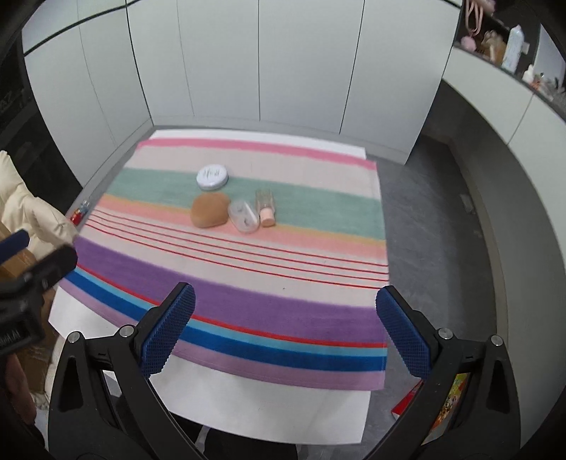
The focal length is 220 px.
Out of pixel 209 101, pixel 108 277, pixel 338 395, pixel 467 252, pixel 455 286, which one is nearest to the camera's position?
pixel 338 395

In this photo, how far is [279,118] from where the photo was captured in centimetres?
115.8

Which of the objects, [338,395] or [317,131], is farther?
[317,131]

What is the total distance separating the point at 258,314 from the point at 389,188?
103.1cm

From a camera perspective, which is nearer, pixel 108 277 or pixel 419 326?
pixel 419 326

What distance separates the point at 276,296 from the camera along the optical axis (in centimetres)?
26.9

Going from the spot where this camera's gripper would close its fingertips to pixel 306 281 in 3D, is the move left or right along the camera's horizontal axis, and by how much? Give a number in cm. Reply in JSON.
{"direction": "right", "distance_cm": 2.9}

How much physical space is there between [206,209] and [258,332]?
0.643 feet

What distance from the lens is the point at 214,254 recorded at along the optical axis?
11.77 inches

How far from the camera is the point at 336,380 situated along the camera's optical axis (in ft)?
0.68

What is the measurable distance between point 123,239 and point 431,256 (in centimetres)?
108.7

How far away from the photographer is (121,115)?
39.90 inches

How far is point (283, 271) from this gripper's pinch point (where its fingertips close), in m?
0.16

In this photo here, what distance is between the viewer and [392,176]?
1102 millimetres

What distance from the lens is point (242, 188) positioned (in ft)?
1.22

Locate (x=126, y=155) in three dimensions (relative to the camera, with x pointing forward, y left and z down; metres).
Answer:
(1.157, 1.081, -0.463)

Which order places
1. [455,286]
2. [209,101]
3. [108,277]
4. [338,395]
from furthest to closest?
1. [209,101]
2. [455,286]
3. [108,277]
4. [338,395]

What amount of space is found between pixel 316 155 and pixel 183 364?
0.43 metres

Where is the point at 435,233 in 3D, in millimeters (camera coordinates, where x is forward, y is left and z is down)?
(896, -753, 49)

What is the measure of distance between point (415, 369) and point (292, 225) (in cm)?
28.1

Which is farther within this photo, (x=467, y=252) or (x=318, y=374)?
(x=467, y=252)

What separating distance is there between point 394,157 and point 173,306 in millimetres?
1354

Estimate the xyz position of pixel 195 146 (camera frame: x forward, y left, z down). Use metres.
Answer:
(0.440, 0.199, -0.172)

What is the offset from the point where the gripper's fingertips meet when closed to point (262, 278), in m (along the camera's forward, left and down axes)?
(0.153, 0.030, 0.036)

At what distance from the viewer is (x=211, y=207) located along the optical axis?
326 millimetres

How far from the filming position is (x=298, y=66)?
87.2 cm

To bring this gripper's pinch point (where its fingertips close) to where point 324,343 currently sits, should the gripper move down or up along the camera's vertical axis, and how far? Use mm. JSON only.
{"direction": "down", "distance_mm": 111}
